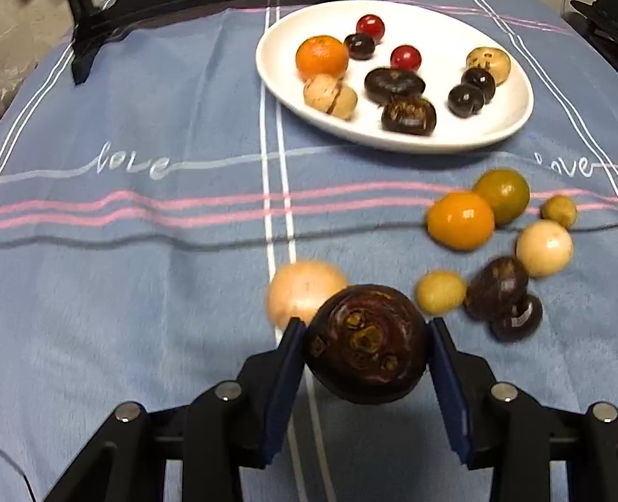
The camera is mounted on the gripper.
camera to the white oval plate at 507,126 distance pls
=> 22.7 centimeters, roughly.
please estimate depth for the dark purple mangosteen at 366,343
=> Close to 10.6 centimeters.
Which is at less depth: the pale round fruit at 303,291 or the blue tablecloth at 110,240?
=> Pretty sure it's the pale round fruit.
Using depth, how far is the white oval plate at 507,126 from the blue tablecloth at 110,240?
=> It's about 30.4 centimeters.
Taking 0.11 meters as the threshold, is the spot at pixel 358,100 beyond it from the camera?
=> yes
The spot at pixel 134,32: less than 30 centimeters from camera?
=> no
